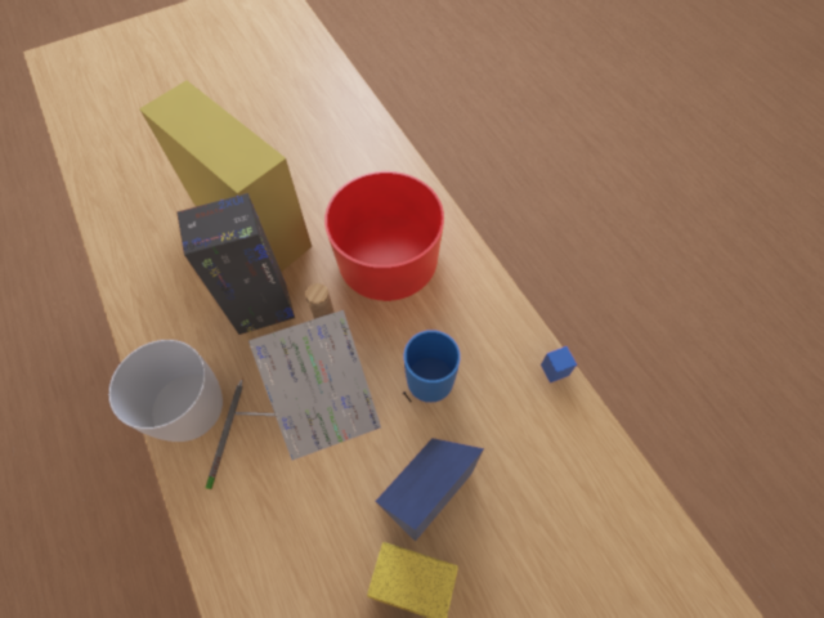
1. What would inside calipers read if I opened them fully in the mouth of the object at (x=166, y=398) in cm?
11
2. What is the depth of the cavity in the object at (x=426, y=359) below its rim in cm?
8
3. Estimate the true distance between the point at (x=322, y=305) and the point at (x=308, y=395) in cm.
12
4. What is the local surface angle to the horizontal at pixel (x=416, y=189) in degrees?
87
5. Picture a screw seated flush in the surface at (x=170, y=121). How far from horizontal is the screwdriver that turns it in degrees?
90
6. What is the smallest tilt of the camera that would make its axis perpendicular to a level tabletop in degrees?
28
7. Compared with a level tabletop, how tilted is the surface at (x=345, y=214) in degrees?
87
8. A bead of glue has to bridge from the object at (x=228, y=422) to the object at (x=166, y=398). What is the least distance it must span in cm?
1
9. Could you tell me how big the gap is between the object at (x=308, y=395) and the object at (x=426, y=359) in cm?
5
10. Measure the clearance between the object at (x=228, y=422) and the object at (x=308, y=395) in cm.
3
